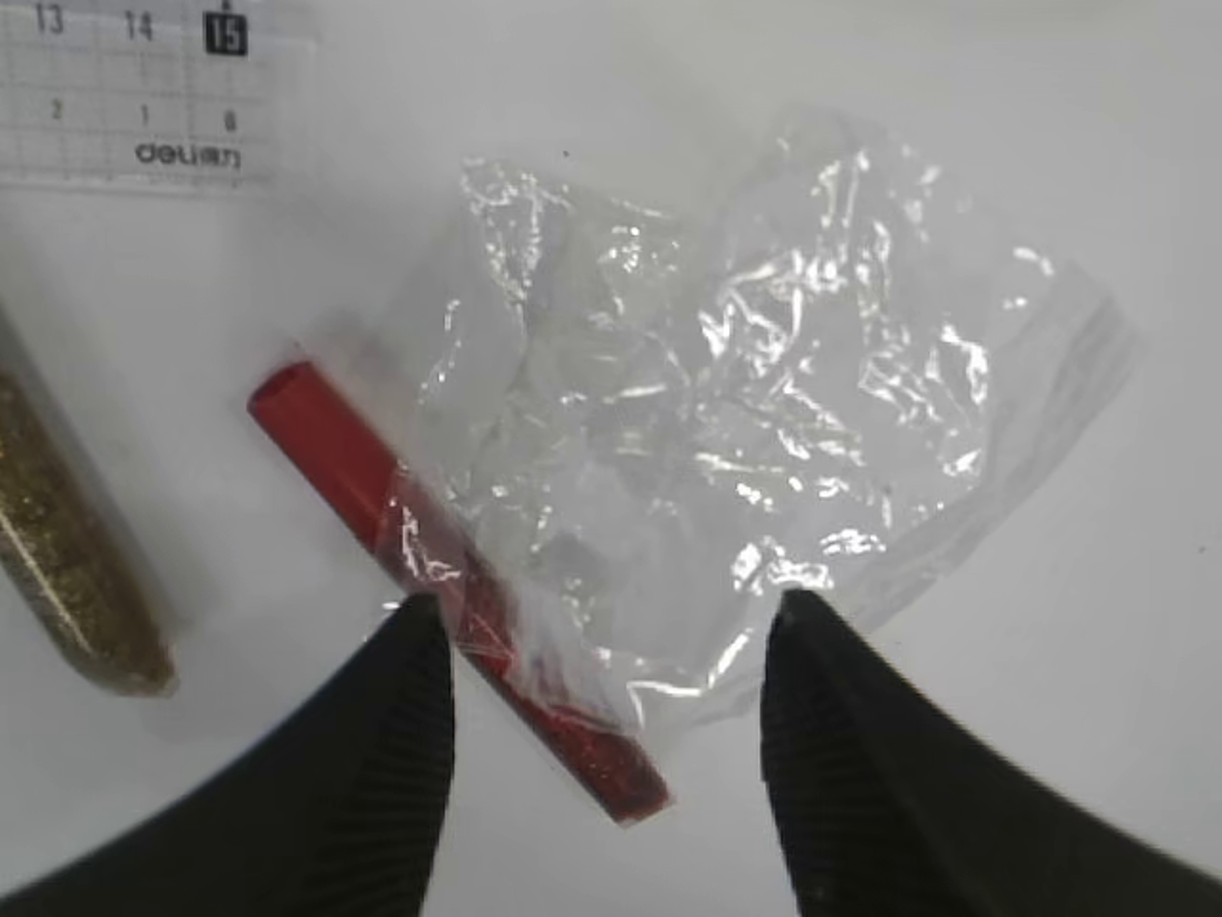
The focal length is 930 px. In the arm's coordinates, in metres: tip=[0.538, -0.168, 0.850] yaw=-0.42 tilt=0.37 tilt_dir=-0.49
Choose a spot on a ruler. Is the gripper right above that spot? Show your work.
Ruler: pixel (125, 94)
Spot straight below the gripper: (477, 419)
Offset right in the picture ≈ -0.046 m
Offset up in the picture ≈ 0.061 m
Picture right, in the arm's axes = (cos(yaw), sin(yaw)) = (cos(-0.42), sin(-0.42)) = (0.913, -0.408)
Picture up, in the arm's axes = (-sin(yaw), cos(yaw)) = (0.408, 0.913)
Move = offset right × picture right + offset up × picture up = -0.046 × (0.913, -0.408) + 0.061 × (0.408, 0.913) = (-0.017, 0.074) m
New position = tip + move = (0.538, -0.168) + (-0.017, 0.074) = (0.521, -0.094) m
Length of the move = √((-0.017)² + 0.074²) = 0.076 m
Lined up (within 0.02 m)? 0.076 ≥ 0.02, so no
